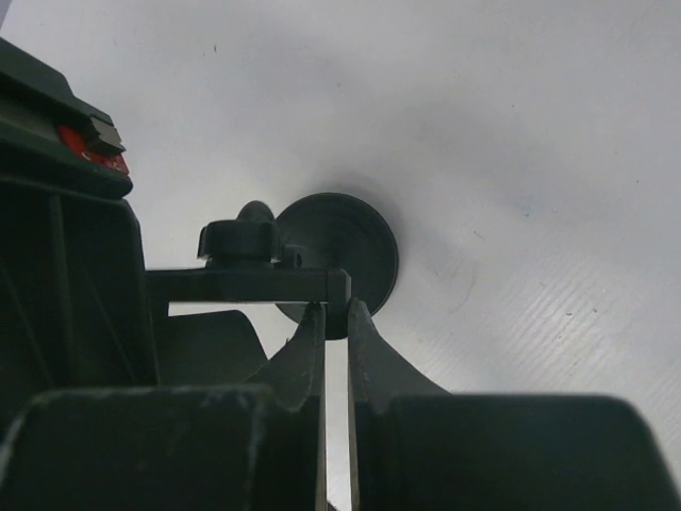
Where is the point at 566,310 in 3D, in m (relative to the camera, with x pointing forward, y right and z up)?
(0.300, 0.163, -0.036)

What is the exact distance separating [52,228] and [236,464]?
0.248 ft

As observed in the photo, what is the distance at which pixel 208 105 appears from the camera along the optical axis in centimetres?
39.7

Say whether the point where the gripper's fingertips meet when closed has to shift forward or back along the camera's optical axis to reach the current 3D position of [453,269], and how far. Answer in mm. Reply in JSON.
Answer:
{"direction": "forward", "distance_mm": 176}

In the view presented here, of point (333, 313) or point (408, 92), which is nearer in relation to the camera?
point (333, 313)

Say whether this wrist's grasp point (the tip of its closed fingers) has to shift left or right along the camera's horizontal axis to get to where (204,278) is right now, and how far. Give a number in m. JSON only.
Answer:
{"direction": "left", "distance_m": 0.044}

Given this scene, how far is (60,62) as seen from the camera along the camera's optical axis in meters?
0.463

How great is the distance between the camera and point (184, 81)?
0.405m

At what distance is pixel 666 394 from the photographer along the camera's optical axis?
0.281 metres

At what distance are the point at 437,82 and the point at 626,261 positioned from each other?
0.621 ft

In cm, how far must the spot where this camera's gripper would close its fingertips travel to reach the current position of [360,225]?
18.4

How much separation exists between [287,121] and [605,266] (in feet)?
0.911

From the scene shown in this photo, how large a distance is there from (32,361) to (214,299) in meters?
0.064

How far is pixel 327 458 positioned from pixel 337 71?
339mm

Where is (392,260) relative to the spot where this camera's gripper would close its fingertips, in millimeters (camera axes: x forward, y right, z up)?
(177, 41, 18)

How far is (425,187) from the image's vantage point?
0.330 metres

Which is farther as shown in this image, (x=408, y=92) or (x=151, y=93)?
(x=151, y=93)

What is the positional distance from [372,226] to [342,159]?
0.070 metres

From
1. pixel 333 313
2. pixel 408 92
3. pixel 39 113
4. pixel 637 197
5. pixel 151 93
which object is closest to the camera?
pixel 39 113

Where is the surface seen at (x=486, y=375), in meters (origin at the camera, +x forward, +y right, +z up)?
(0.321, 0.113, -0.088)

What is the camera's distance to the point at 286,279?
0.136 metres

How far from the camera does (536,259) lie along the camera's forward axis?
11.99 inches

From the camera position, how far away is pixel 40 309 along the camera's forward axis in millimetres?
82

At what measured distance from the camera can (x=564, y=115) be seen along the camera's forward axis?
294mm

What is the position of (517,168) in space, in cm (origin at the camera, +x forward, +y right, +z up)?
(30.6, 13.0, 6.8)

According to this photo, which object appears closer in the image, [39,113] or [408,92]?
[39,113]

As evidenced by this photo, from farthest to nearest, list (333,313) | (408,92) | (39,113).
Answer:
(408,92) → (333,313) → (39,113)
